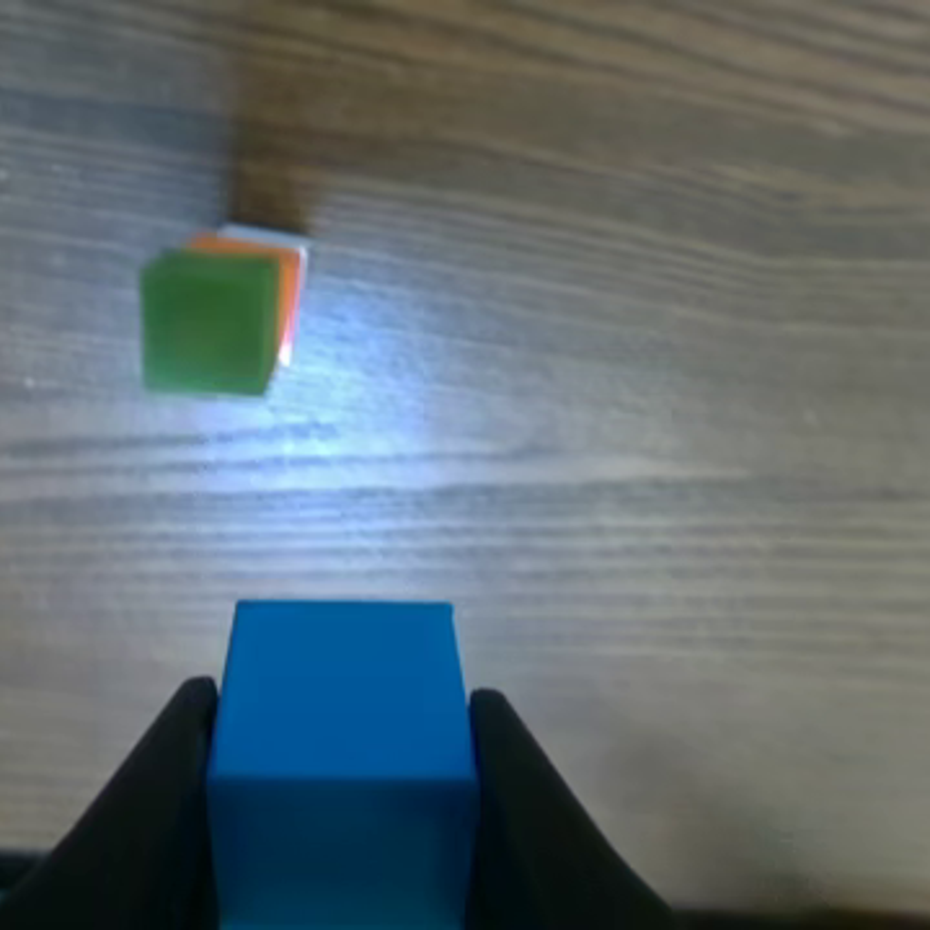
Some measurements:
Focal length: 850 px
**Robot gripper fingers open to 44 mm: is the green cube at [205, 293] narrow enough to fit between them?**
Yep.

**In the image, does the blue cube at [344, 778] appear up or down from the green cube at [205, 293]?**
down

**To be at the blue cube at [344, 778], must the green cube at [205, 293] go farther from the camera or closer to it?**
closer

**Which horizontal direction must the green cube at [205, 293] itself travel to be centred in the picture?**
right

